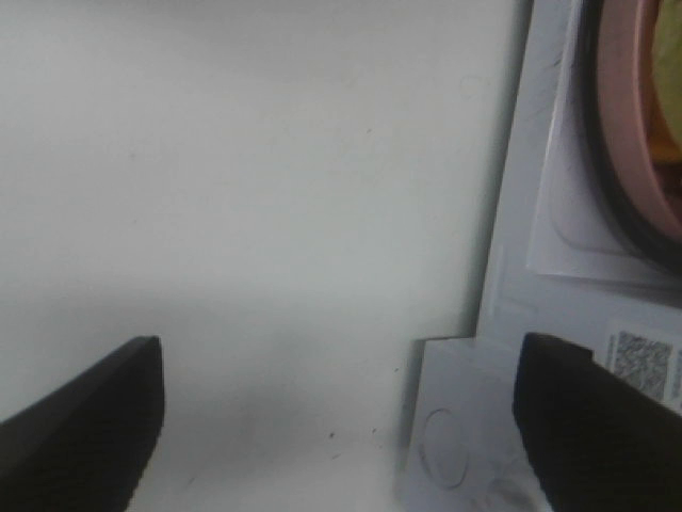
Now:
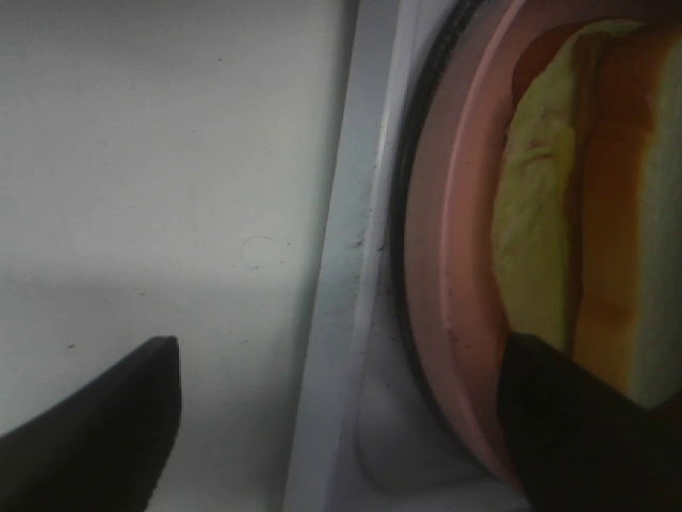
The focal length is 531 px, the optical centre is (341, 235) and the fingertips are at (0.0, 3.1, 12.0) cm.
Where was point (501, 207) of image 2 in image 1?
[660, 29]
